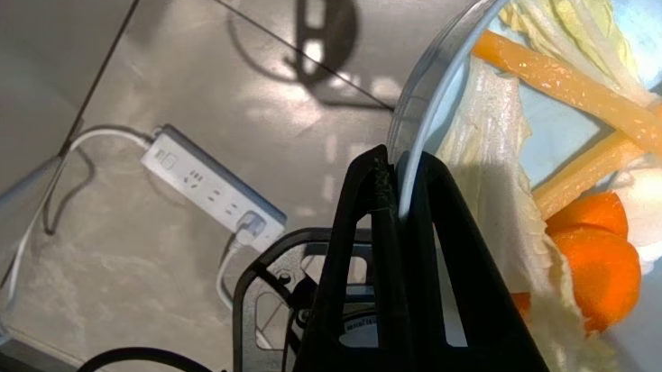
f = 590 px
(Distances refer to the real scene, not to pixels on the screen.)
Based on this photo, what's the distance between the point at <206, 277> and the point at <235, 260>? About 58 mm.
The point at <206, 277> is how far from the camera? About 882 mm.
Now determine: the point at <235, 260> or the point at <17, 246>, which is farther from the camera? The point at <235, 260>.
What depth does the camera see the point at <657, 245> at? About 223 mm.
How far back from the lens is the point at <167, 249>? About 866 mm.
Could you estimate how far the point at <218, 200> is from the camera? About 802 mm.
